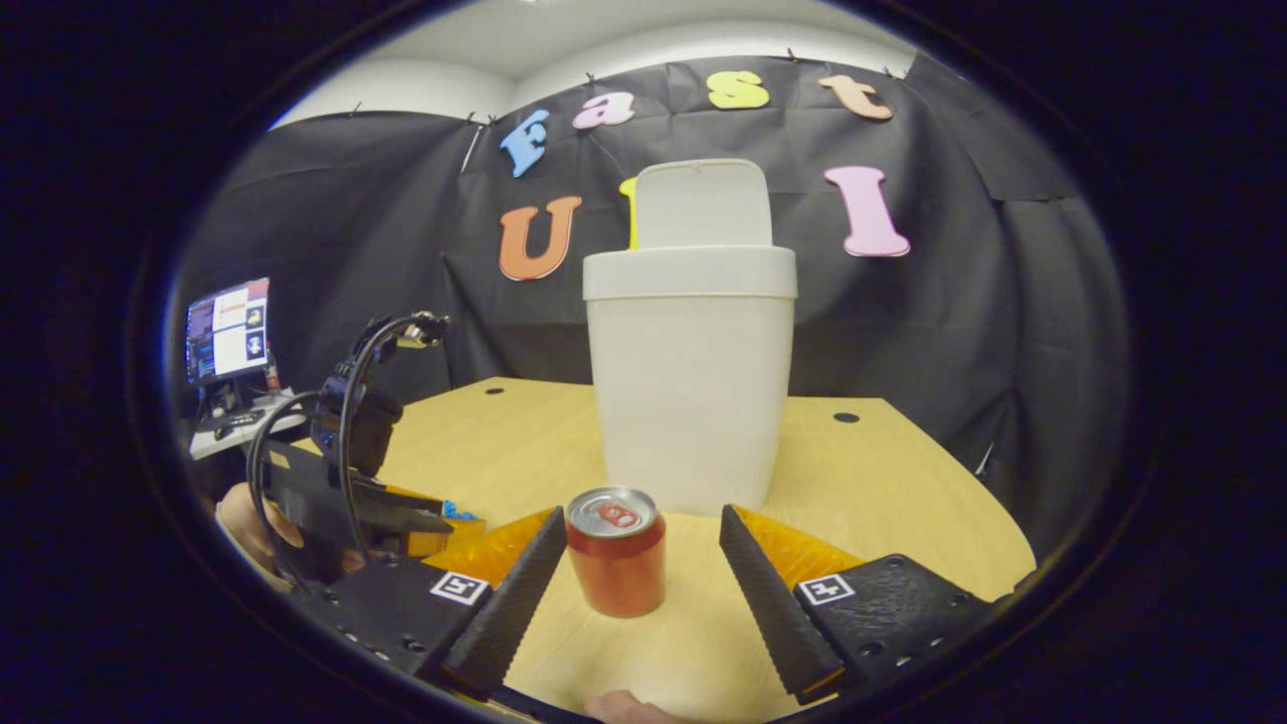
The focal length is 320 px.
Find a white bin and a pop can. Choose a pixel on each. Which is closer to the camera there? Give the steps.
White bin: at (690, 303), depth ≈ 25.2 cm
Pop can: at (614, 524), depth ≈ 16.4 cm
Compare the depths: 16.4 < 25.2
Closer to the camera: pop can
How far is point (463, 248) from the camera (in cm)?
92.8
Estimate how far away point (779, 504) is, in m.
0.320
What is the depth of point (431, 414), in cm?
63.0
